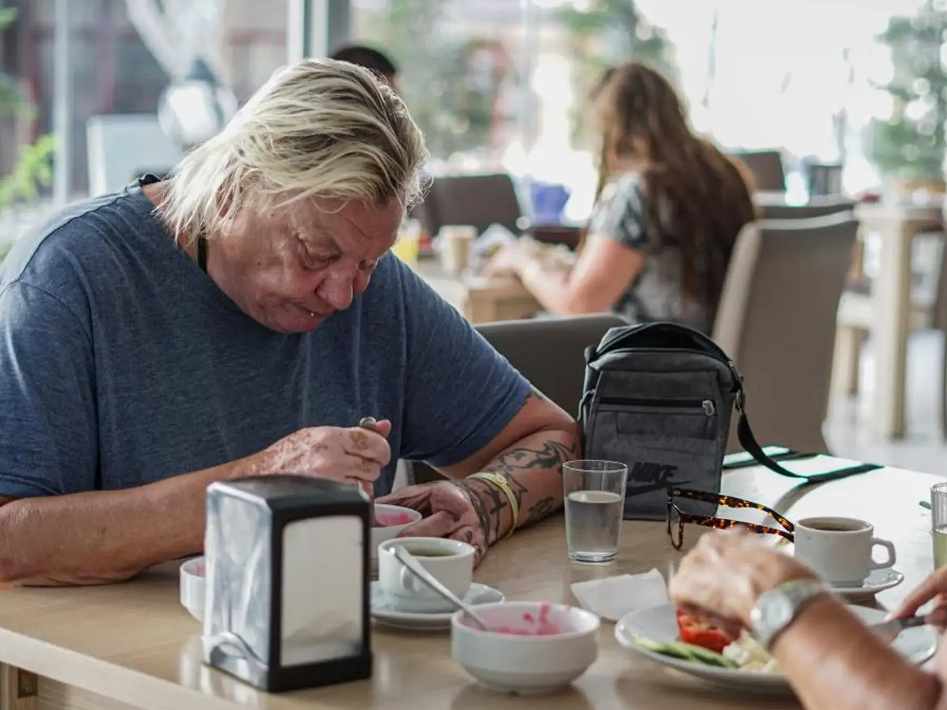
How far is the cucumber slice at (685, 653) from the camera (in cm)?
134.8
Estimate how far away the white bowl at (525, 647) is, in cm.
127.5
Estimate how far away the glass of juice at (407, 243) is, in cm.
416.0
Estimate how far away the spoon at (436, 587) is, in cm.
144.8
